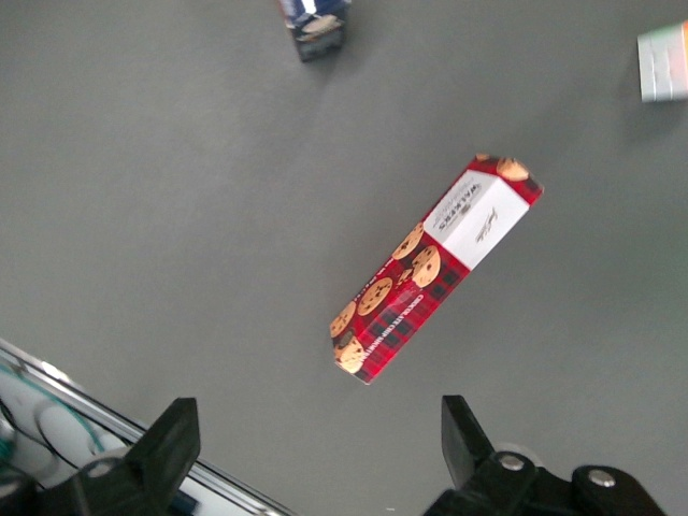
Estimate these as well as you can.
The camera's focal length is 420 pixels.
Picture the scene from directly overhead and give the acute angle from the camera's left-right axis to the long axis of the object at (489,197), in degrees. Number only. 50
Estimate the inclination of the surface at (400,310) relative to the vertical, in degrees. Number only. 87
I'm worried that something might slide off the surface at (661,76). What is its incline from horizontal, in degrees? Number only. 75
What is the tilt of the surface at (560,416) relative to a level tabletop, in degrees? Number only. 0
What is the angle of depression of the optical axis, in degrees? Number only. 75
